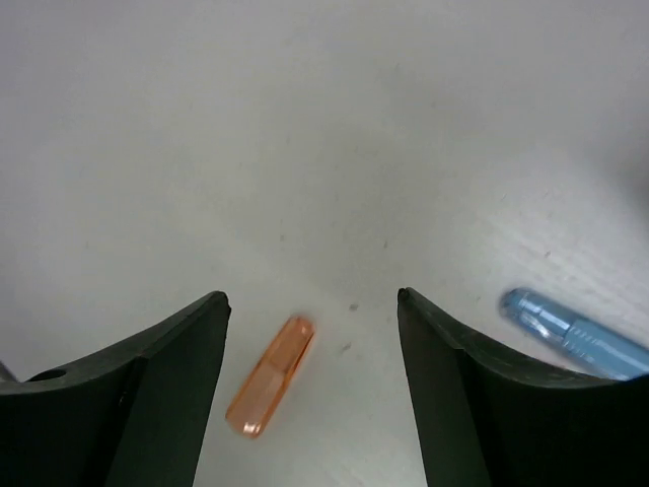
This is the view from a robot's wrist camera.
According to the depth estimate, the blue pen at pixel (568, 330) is 0.236 m from the camera.
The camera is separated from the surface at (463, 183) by 0.269 m.
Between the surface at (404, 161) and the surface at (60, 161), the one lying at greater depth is the surface at (60, 161).
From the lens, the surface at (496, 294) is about 0.252 m away.
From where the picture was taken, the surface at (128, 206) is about 0.318 m away.
